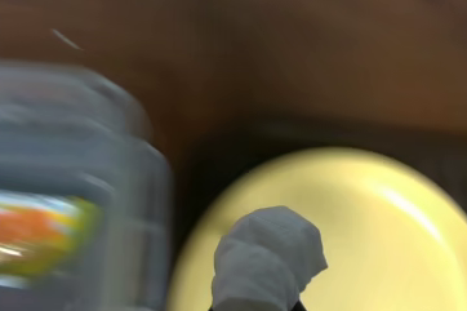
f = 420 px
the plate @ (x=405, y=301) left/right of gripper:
right
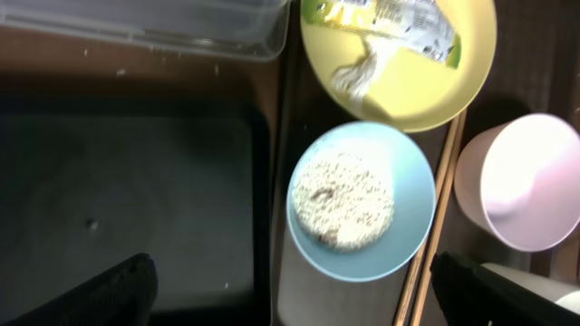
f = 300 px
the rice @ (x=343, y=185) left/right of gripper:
right
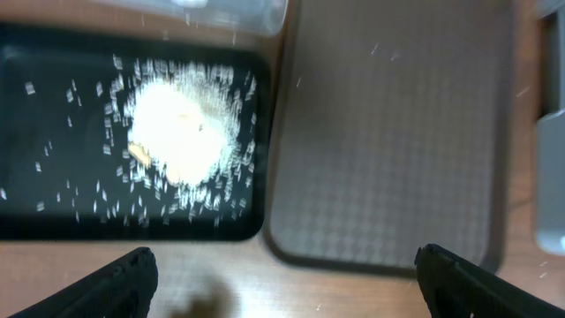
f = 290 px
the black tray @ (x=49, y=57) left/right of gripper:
left
